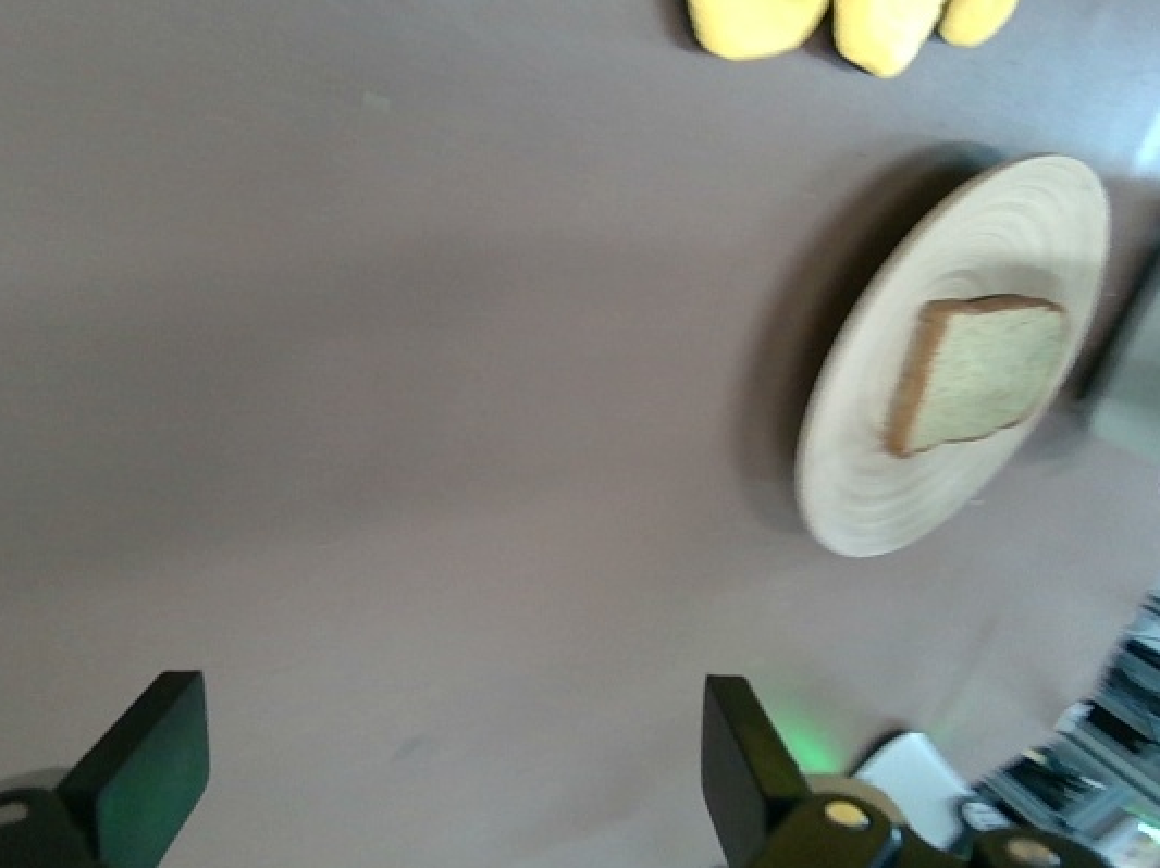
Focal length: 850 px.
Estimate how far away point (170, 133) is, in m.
0.292
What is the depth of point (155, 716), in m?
0.131
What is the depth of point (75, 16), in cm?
26.2
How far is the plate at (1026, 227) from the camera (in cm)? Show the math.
Real size: about 30.1 cm
Edges: (821, 542), (1084, 166)
Size in the image = sqrt((1084 - 821)^2 + (542 - 166)^2) = 459 px
Depth = focal length * real size / size in the image = 850 * 30.1 / 459 = 55.7 cm
